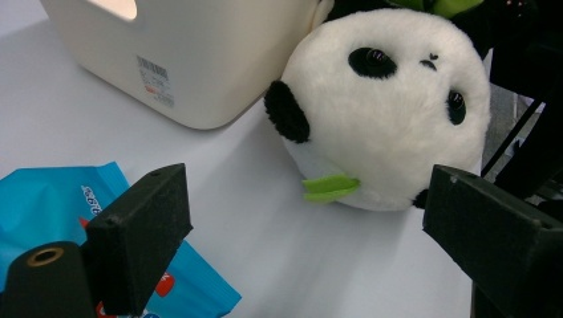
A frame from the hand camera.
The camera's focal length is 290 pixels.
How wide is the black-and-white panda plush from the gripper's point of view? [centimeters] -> 12.0
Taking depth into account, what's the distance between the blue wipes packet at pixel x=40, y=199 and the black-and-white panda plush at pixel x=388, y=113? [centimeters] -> 16.2
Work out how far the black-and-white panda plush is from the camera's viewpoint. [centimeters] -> 14.4
